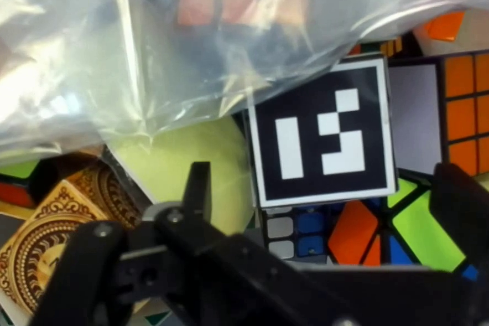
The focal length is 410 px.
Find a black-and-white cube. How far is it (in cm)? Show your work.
Position in the image: (320, 127)
Opposite edges: (250, 140), (389, 124)
Size in pixels = √((389 − 250)² + (140 − 124)²) = 140 px
Physical size ≈ 5.5 cm
Depth = focal length × physical size / size in pixels = 410 × 5.5 / 140 = 16.1 cm
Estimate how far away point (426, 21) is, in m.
0.137
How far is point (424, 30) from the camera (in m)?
0.249
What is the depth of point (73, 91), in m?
0.150
